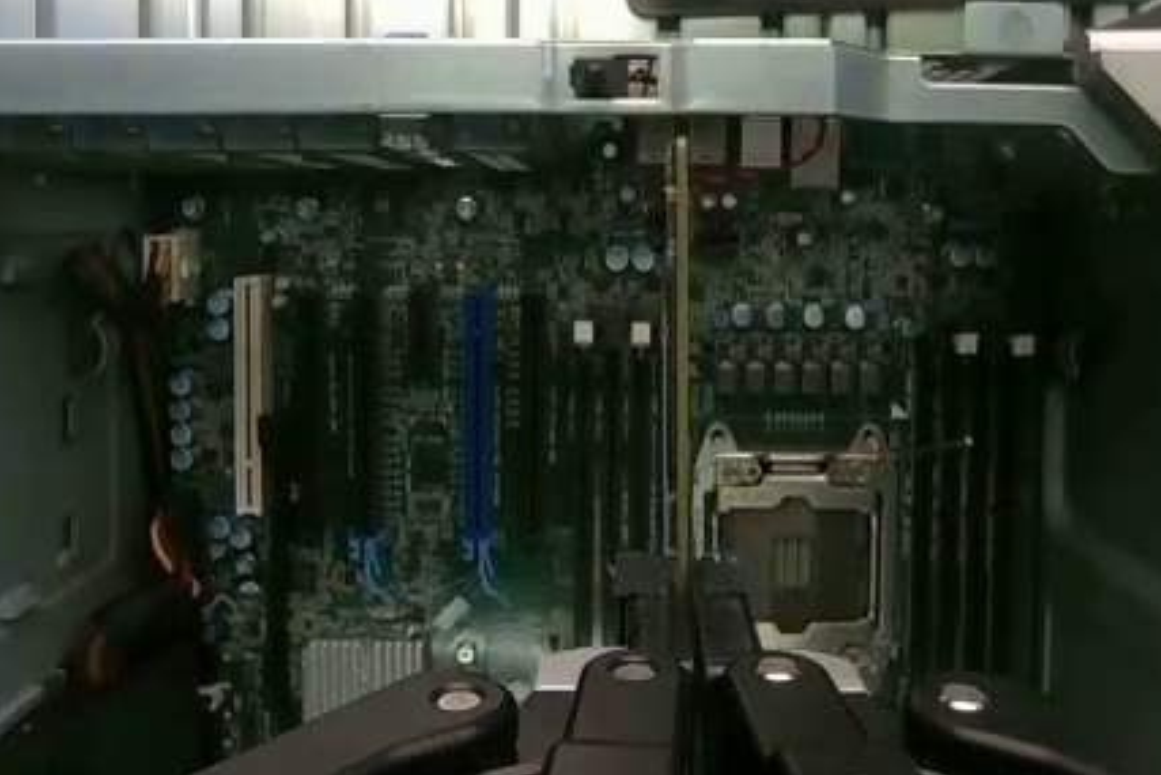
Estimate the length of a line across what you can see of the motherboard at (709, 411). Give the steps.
Physical span ≈ 31.6 cm
Edge pixels: (172, 462), (1030, 381)
Span in pixels = √((1030 − 172)² + (462 − 381)²) = 862 px
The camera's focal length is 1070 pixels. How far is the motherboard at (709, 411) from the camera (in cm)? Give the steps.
Depth = focal length × physical span ÷ span in pixels = 1070 × 31.6 ÷ 862 = 39.2 cm
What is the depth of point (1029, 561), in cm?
39.7
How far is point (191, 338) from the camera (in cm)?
39.4
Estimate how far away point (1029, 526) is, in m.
0.40
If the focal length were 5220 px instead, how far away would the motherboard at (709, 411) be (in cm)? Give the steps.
Depth = focal length × physical span ÷ span in pixels = 5220 × 31.6 ÷ 862 = 191.4 cm
